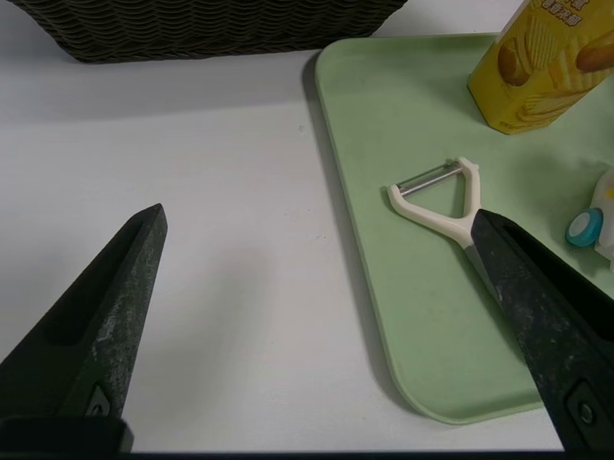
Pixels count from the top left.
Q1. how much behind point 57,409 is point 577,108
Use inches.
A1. Roughly 10.9 inches.

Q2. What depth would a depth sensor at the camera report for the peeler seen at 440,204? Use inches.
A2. Roughly 11.1 inches.

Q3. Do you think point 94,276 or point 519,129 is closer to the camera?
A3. Point 94,276.

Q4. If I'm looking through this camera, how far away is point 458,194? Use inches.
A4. Roughly 11.3 inches.

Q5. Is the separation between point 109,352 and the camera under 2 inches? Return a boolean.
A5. False

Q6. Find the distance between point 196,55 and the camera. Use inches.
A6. Roughly 11.7 inches.

